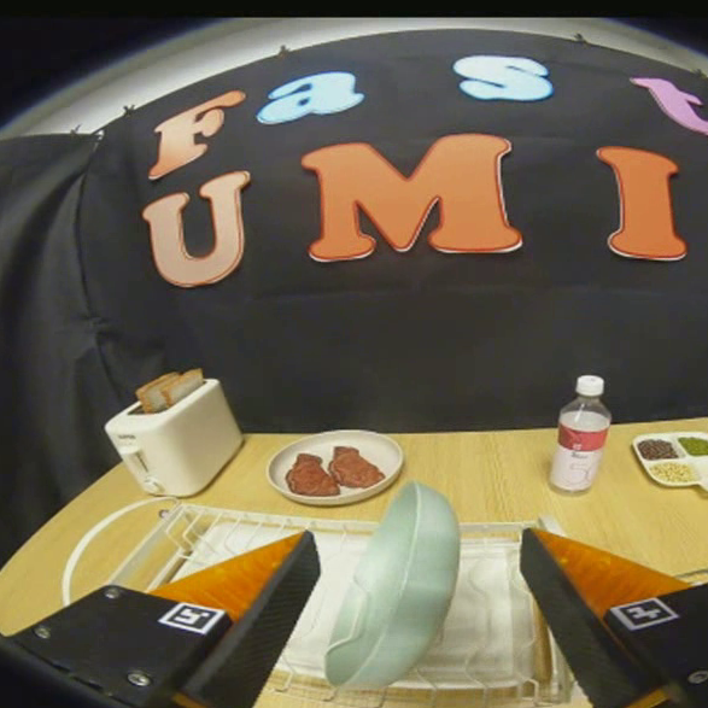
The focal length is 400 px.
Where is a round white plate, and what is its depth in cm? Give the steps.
Location: (379, 449)
Edge pixels: (268, 474), (403, 461)
Apparent span = √((403 − 268)² + (474 − 461)²) = 136 px
Physical span ≈ 20.2 cm
Depth = focal length × physical span / apparent span = 400 × 20.2 / 136 = 59.4 cm
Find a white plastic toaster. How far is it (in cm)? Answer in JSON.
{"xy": [175, 445], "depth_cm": 47.6}
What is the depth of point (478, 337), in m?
0.645
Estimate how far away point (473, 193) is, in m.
0.548
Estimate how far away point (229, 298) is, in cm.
69.3
